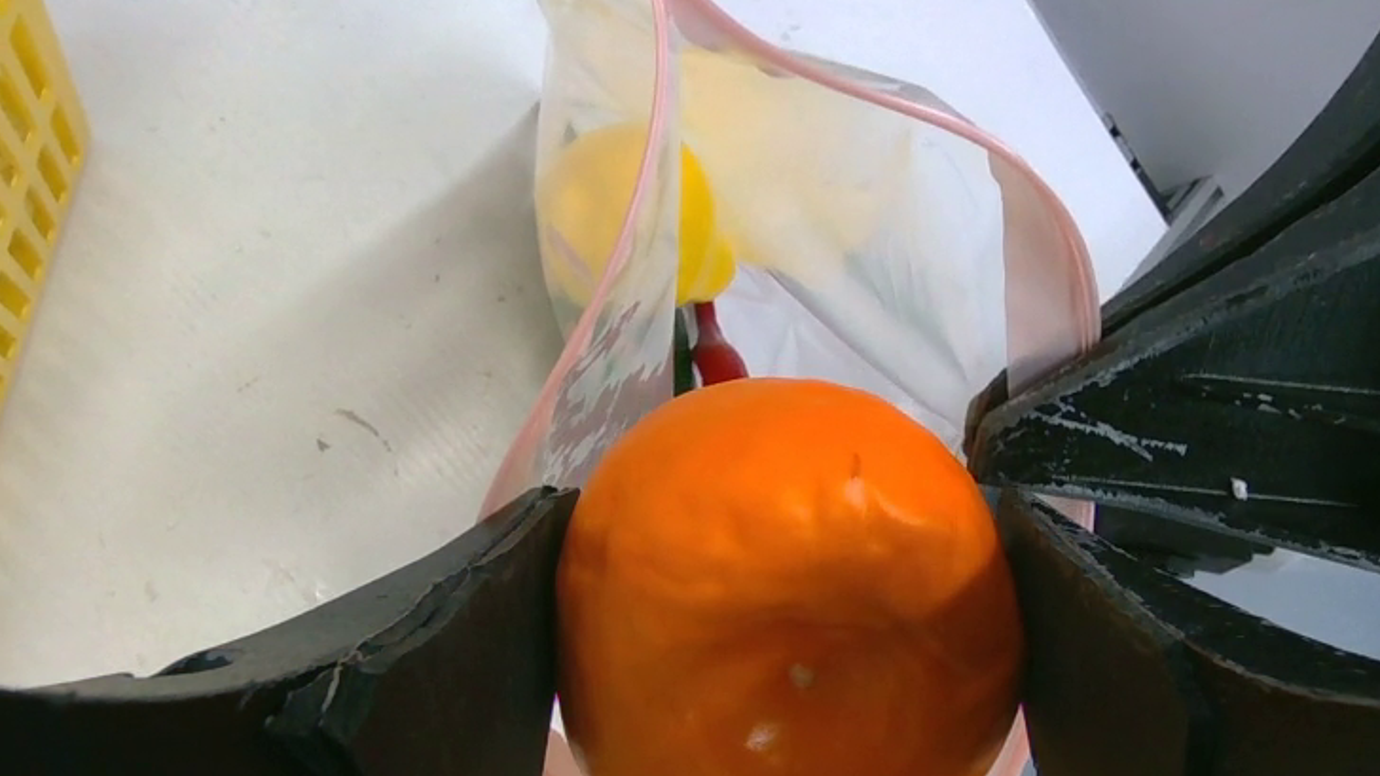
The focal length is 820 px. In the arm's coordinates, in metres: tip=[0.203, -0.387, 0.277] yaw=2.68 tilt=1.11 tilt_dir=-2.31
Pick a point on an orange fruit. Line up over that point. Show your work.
Orange fruit: pixel (791, 625)
Where the gripper would land: (786, 508)
Error right in the picture ≈ -0.017 m
Error up in the picture ≈ -0.017 m
Picture right, in the arm's axes = (cos(yaw), sin(yaw)) = (cos(2.68), sin(2.68)) = (-0.895, 0.445)
Picture up, in the arm's axes = (-sin(yaw), cos(yaw)) = (-0.445, -0.895)
Move = error right × picture right + error up × picture up = -0.017 × (-0.895, 0.445) + (-0.017) × (-0.445, -0.895) = (0.023, 0.008) m
New position = tip + move = (0.203, -0.387) + (0.023, 0.008) = (0.226, -0.379) m
Length of the move = √(0.023² + 0.008²) = 0.024 m
Already lined up (within 0.02 m)? 0.024 ≥ 0.02, so no
